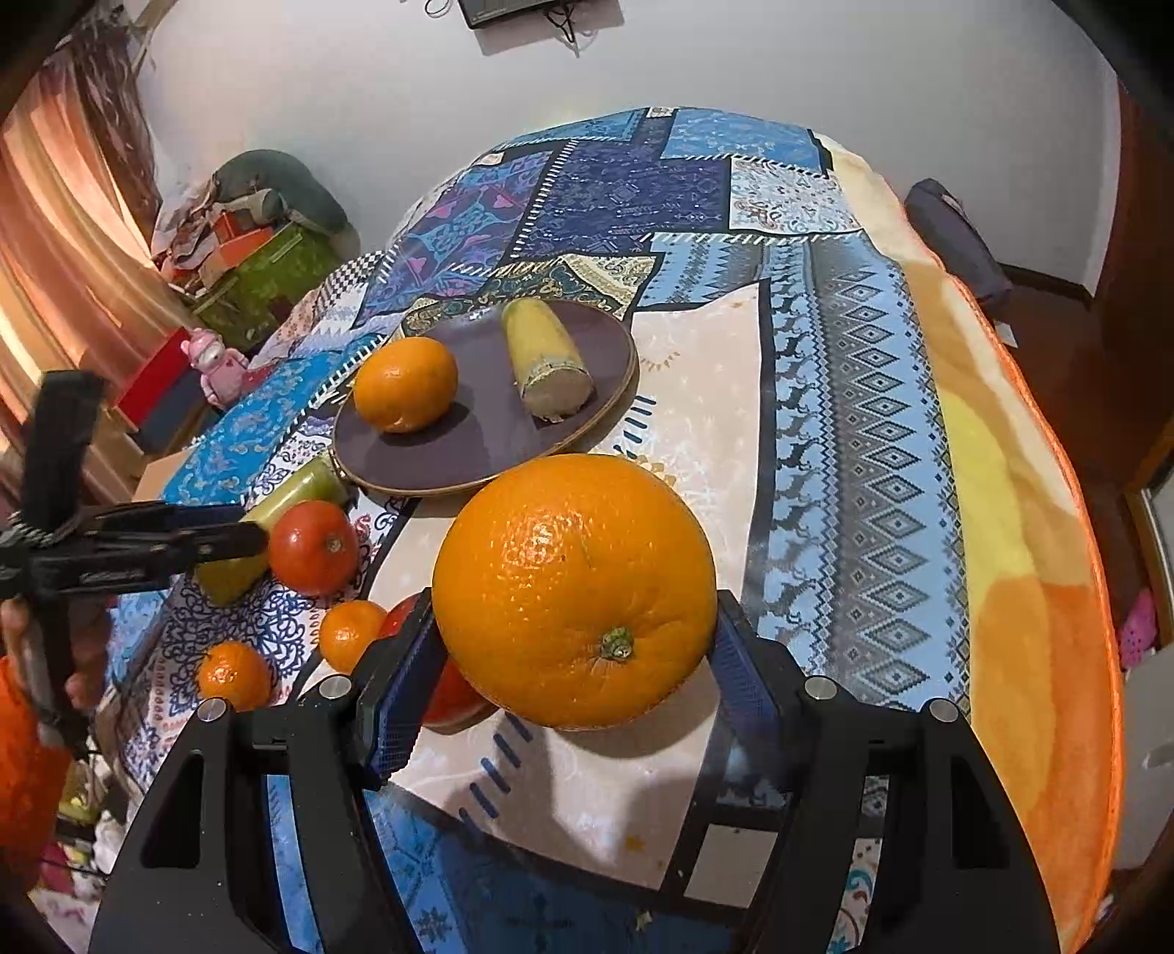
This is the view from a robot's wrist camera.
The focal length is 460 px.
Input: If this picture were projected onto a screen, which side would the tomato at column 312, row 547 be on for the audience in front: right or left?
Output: left
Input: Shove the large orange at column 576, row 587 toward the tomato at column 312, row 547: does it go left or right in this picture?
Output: left
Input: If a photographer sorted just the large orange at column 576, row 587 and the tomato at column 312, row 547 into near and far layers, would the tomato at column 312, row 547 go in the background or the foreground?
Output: the background
